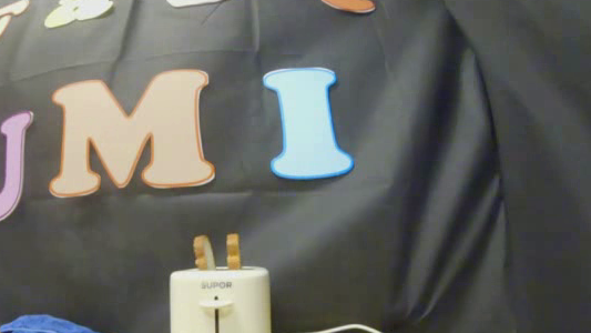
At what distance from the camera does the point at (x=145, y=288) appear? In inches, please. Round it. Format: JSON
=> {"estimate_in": 27}
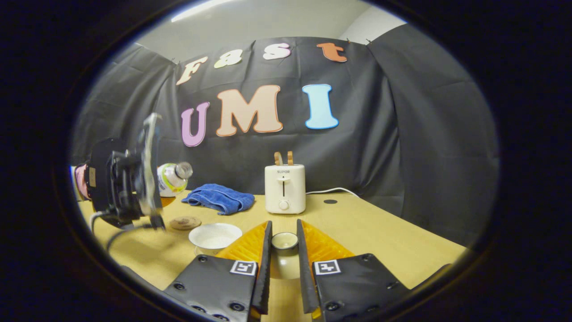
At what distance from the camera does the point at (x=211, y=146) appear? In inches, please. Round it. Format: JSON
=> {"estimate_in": 31}
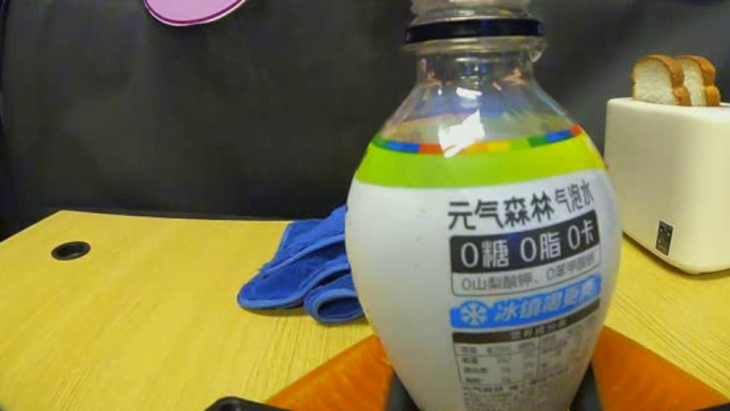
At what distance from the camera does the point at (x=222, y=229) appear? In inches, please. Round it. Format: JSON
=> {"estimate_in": 22}
